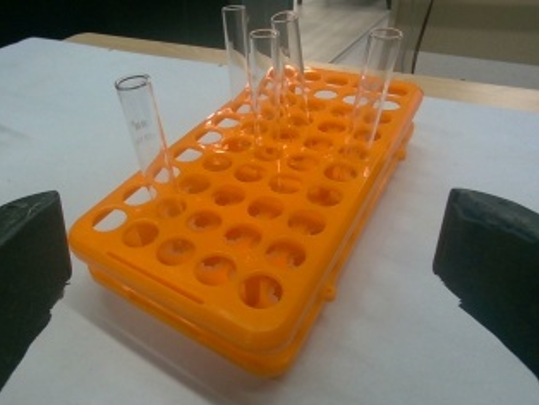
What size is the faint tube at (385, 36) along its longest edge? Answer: I'd guess 6 centimetres.
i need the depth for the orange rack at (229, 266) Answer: 17 centimetres.
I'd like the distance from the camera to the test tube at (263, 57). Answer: Around 19 centimetres.
